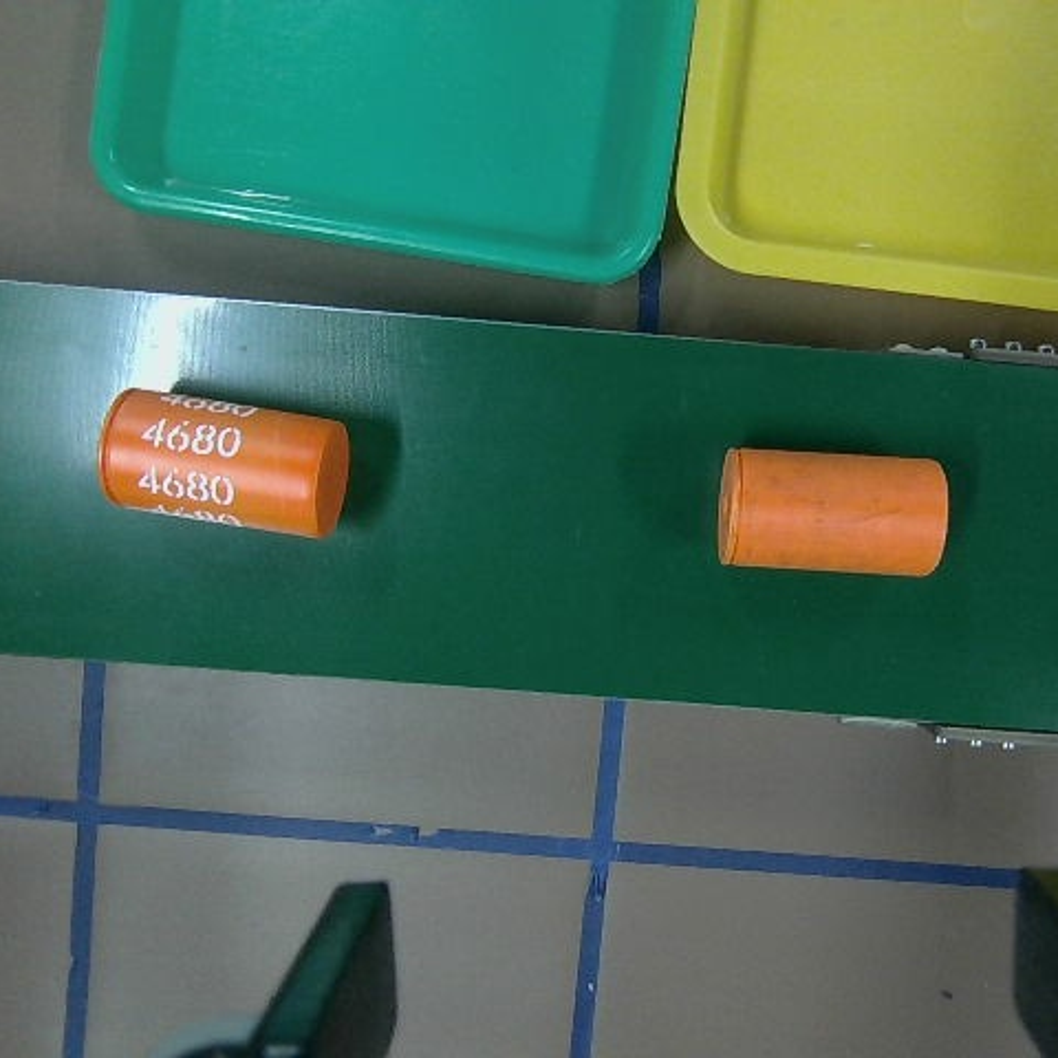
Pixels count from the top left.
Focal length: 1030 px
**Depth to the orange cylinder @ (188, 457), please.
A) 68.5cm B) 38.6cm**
B)

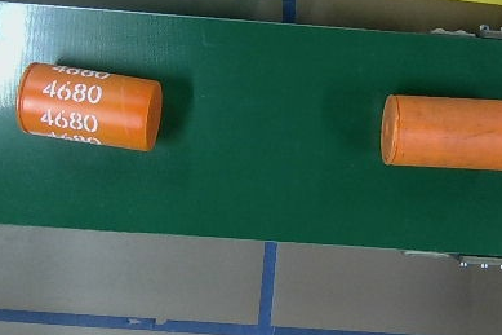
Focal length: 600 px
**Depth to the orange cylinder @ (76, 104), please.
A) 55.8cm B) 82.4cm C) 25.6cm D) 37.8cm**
D)

